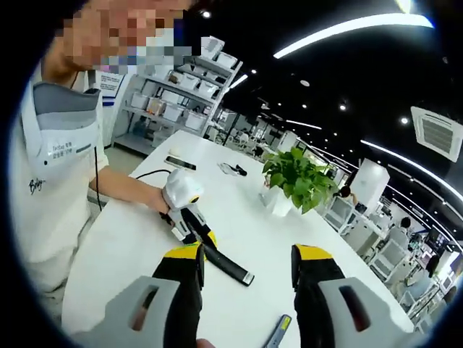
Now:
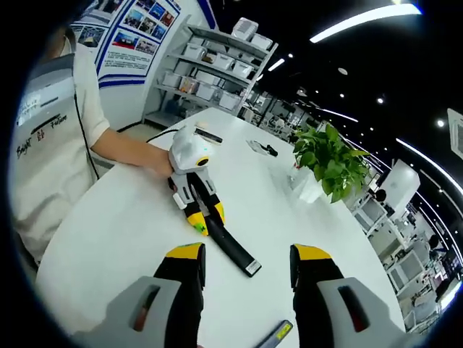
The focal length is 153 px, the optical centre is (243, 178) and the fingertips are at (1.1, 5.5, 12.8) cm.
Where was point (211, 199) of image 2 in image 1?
[203, 229]
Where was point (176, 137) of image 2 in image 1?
[171, 180]
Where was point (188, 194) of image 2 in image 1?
[185, 227]
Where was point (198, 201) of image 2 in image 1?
[193, 231]
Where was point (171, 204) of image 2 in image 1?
[165, 234]
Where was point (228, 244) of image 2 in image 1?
[224, 263]
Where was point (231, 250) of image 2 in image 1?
[226, 267]
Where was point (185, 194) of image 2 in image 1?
[182, 228]
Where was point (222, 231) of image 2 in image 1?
[216, 253]
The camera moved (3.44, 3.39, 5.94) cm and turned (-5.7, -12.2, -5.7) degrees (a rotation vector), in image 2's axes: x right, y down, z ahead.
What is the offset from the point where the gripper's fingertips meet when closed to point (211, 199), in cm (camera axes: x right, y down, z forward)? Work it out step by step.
Match in image 1: (203, 229)
Lens distortion: too large to triangulate
Estimated depth ≈ 29.4 cm
Right of the camera ≈ -6.3 cm
Down from the camera ≈ 4.2 cm
From the fingertips = (right, down, depth) - fingertips = (-6.3, 4.2, 29.4) - (1.1, 5.5, 12.8) = (-7.4, -1.3, 16.6) cm
Is that point where the fingertips would close? no
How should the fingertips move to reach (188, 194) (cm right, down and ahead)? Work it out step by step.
Match in image 1: (185, 227)
Lens distortion: too large to triangulate
Estimated depth ≈ 26.7 cm
Right of the camera ≈ -10.2 cm
Down from the camera ≈ 3.0 cm
From the fingertips = (right, down, depth) - fingertips = (-10.2, 3.0, 26.7) - (1.1, 5.5, 12.8) = (-11.3, -2.5, 13.9) cm
Is that point where the fingertips would close? no
